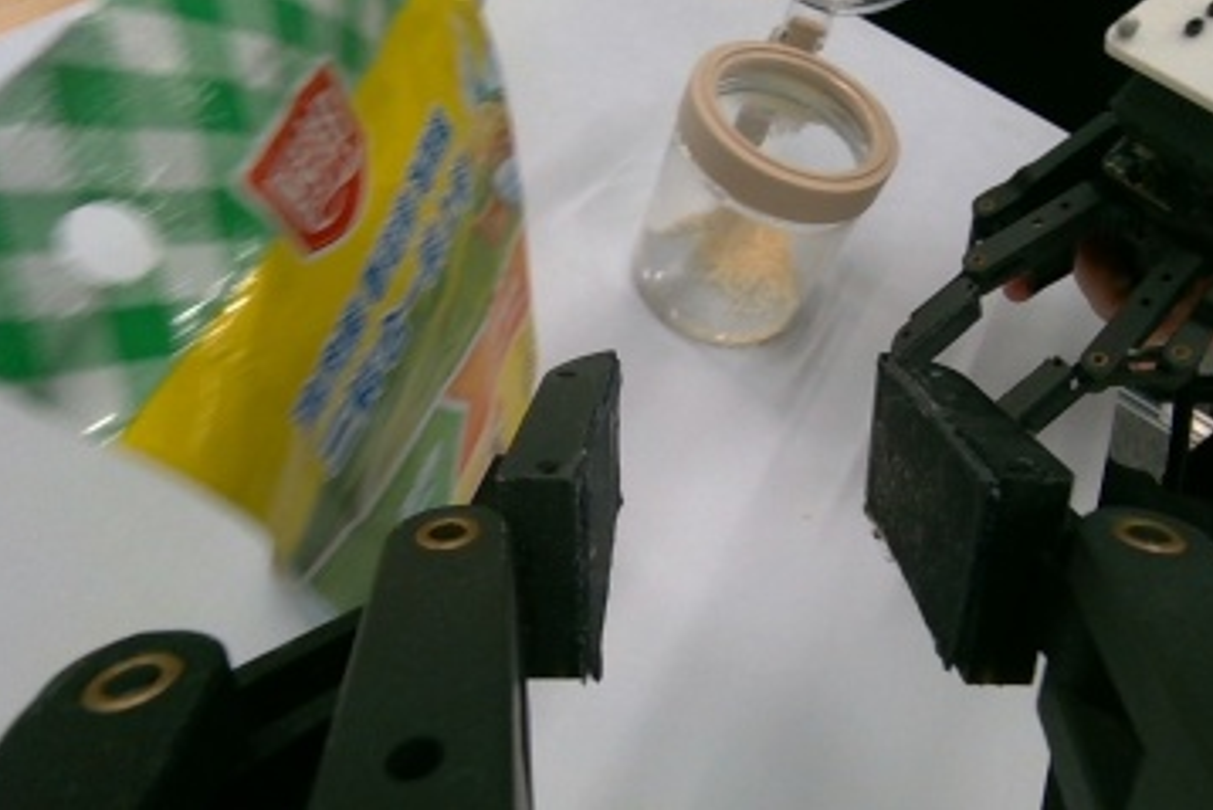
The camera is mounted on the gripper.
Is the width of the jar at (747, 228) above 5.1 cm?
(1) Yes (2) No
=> (1) Yes
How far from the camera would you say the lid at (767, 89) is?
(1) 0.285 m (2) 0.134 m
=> (1) 0.285 m
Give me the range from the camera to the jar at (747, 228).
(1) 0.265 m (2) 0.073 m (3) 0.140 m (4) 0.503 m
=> (1) 0.265 m
